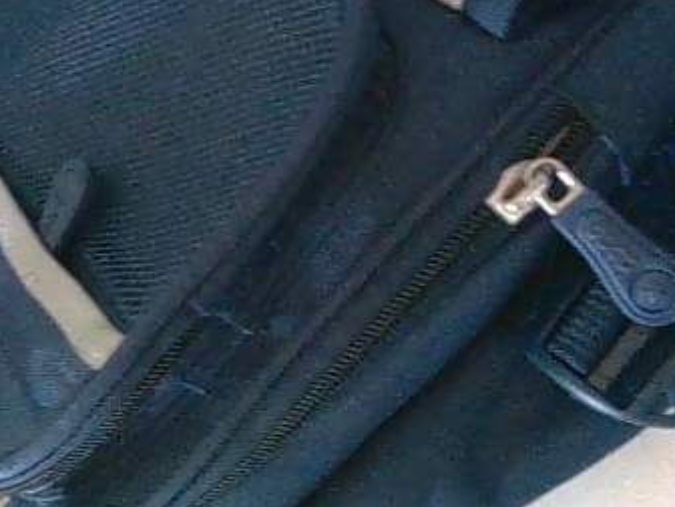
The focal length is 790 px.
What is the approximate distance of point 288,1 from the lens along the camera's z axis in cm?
15.9

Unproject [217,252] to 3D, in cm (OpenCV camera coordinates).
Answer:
(-2.3, 0.0, 15.1)

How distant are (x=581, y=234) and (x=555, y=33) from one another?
0.130 feet

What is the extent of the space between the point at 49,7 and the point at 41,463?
115 millimetres

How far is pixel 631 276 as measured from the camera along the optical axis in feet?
0.507

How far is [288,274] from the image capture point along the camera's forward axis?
0.530 feet

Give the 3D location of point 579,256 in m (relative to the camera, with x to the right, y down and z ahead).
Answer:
(0.050, 0.001, 0.168)

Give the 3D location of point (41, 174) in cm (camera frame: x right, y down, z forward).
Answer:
(-7.2, -1.9, 18.7)

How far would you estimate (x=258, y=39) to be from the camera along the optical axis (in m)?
0.161

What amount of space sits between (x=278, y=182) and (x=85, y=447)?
0.072 meters

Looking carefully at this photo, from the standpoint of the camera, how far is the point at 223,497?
0.180m

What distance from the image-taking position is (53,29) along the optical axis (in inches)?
7.76

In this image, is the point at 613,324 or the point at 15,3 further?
the point at 15,3

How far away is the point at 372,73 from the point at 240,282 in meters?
0.048

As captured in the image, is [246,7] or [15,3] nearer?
[246,7]

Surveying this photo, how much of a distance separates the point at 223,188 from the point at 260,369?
0.039 meters

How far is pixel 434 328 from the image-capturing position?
0.167 metres

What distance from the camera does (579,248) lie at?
0.519ft

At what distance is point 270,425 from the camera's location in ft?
0.552

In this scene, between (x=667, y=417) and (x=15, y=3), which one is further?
(x=15, y=3)

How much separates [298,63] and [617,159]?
65mm
